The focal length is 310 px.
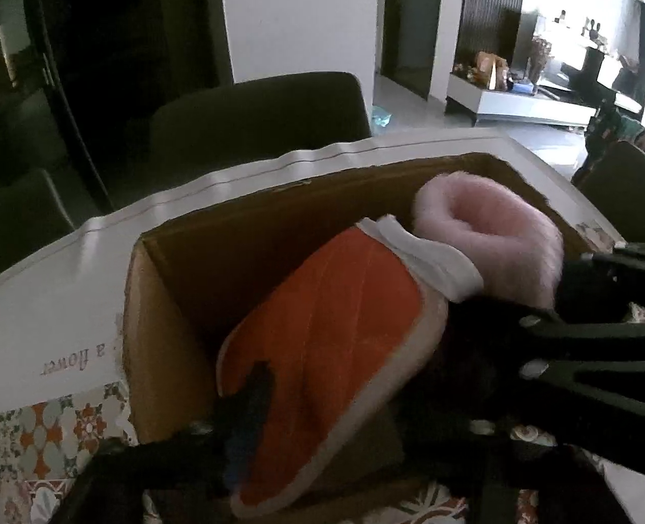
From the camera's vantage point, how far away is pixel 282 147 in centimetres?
48.6

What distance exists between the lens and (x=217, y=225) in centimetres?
16.2

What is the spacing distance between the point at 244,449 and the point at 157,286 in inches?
4.62

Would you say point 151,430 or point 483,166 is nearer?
point 151,430

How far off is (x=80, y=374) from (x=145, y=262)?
0.23 metres

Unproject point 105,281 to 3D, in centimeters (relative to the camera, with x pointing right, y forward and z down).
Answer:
(-27.7, 33.0, 1.9)

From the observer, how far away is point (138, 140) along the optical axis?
119.7cm

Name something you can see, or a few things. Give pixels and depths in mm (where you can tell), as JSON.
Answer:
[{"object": "pink fluffy slipper", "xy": [491, 243], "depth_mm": 109}, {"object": "orange slipper", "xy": [339, 350]}, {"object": "open cardboard box", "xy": [166, 330], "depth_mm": 151}]

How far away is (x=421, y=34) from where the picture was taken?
224.5 centimetres

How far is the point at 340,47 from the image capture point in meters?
1.07

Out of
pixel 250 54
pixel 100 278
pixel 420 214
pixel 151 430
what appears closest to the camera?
pixel 151 430

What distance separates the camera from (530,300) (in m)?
0.10

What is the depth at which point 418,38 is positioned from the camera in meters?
2.31

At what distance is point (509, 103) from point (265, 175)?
7.870ft

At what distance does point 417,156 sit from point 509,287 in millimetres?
409

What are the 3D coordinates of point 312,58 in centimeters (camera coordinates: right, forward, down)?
(-5.2, 107.5, -82.7)

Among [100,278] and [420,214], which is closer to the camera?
[420,214]

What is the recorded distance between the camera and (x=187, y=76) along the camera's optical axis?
1081mm
